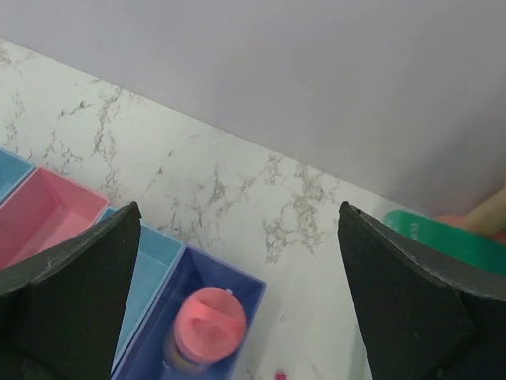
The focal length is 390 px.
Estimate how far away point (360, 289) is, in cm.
12.2
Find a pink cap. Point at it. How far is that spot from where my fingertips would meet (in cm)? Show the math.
Where the fingertips would meet: at (238, 216), depth ~ 14.9 cm
Pink cap: at (210, 322), depth ~ 22.4 cm
Forward = object depth - fingertip depth = 22.4 - 14.9 = 7.5 cm
Right of the fingertips ~ -1.7 cm
Down from the fingertips ~ 7.2 cm
Distance = sqrt(forward**2 + right**2 + down**2) = sqrt(7.5**2 + (-1.7)**2 + 7.2**2) = 10.5 cm
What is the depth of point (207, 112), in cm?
47.2
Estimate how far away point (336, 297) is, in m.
0.389
